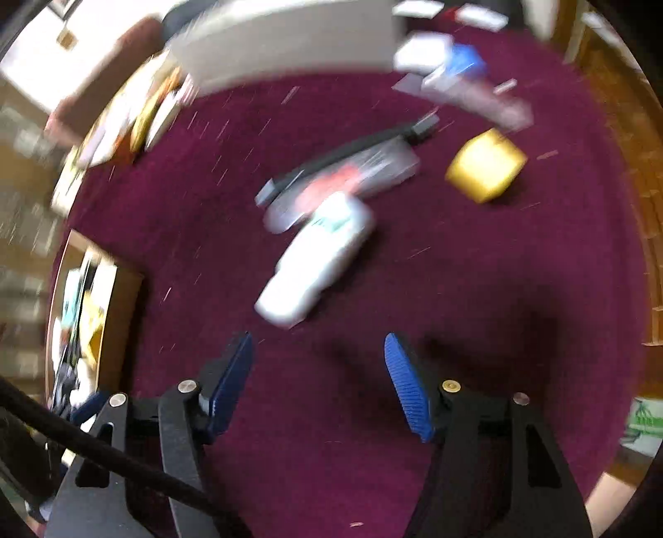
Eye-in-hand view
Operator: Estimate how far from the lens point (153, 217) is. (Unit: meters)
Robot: About 0.242 m
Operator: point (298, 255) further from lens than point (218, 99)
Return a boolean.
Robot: False
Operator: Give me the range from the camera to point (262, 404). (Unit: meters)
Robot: About 0.167 m
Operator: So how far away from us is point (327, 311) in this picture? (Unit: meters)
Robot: About 0.172 m
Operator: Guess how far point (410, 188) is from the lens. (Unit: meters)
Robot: About 0.176 m
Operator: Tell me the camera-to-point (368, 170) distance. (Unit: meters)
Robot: About 0.173 m
